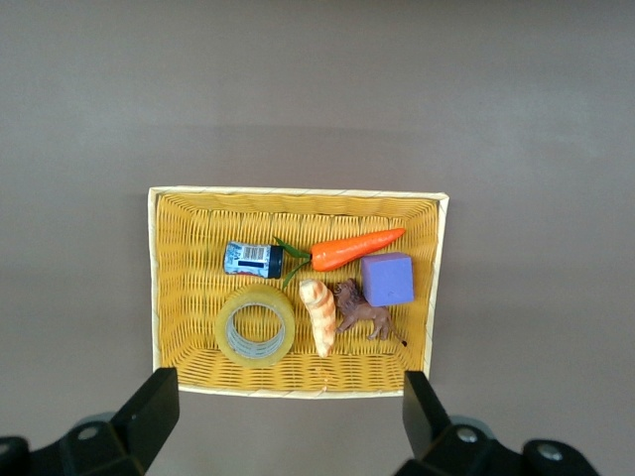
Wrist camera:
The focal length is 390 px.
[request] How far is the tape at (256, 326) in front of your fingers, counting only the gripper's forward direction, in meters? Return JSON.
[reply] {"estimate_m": 0.393}
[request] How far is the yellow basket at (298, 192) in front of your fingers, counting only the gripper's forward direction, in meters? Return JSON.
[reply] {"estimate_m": 0.305}
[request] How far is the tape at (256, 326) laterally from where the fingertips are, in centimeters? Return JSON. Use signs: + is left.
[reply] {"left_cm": 7.9}
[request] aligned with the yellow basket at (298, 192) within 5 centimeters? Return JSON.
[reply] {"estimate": false}
